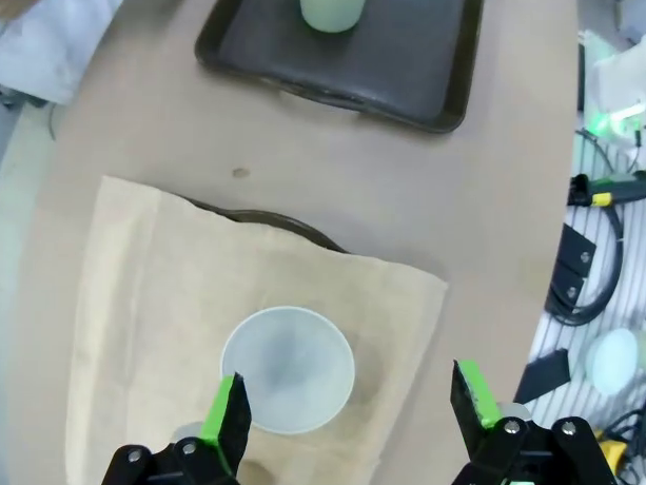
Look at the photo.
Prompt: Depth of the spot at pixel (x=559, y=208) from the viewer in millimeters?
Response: 383 millimeters

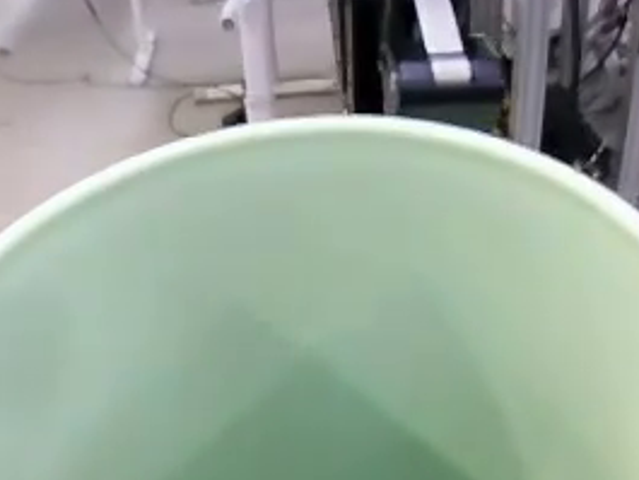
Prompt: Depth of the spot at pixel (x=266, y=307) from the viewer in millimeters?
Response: 124 millimeters

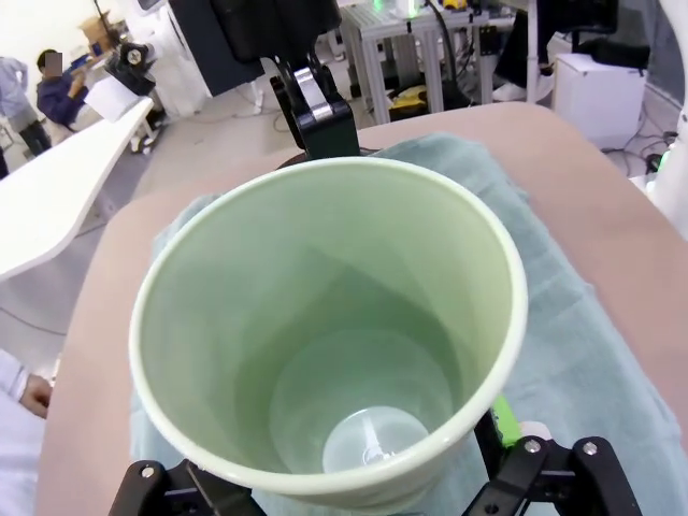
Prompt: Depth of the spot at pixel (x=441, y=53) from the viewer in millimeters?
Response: 1857 millimeters

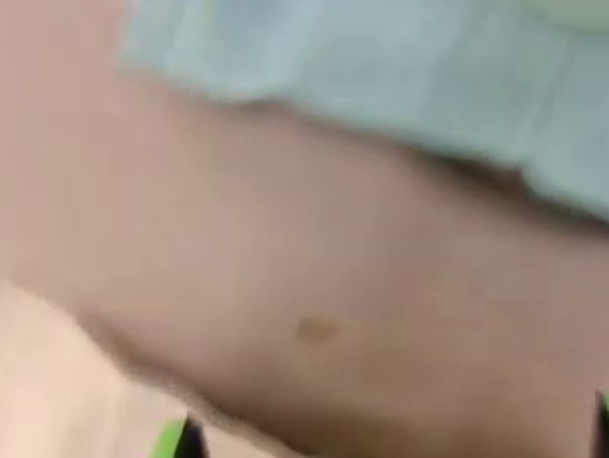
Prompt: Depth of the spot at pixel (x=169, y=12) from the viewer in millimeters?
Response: 312 millimeters

